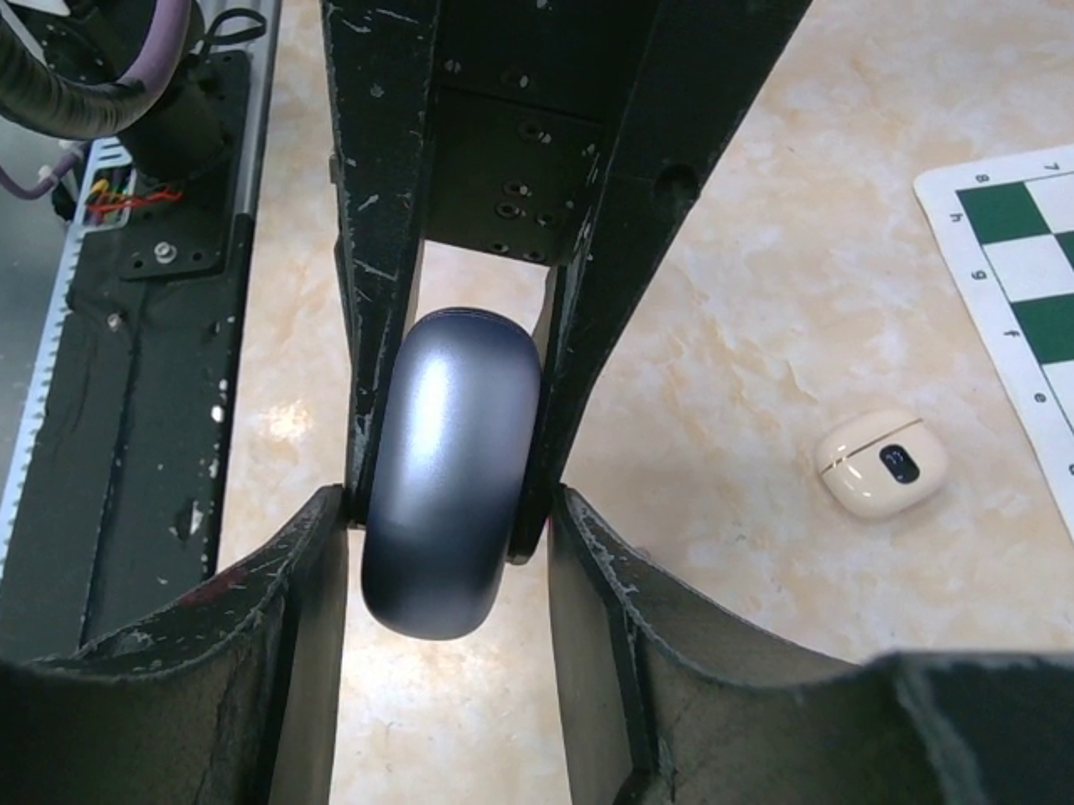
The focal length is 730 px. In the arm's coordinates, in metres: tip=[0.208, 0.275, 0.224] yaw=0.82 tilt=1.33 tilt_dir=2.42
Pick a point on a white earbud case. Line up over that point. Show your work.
White earbud case: pixel (880, 462)
Where the gripper would land: (454, 507)
Gap right in the picture: about 0.168 m
Gap up in the picture: about 0.073 m
Picture right, in the arm's axes = (cos(yaw), sin(yaw)) = (cos(0.82), sin(0.82)) = (0.682, 0.731)
Picture up, in the arm's axes = (-sin(yaw), cos(yaw)) = (-0.731, 0.682)
Move = gap right * picture right + gap up * picture up = 0.168 * (0.682, 0.731) + 0.073 * (-0.731, 0.682) = (0.061, 0.173) m
Target = tip + move = (0.208, 0.275) + (0.061, 0.173) = (0.269, 0.448) m
Length of the move = sqrt(0.061^2 + 0.173^2) = 0.183 m
Lined up already (within 0.02 m)? 0.183 >= 0.02, so no
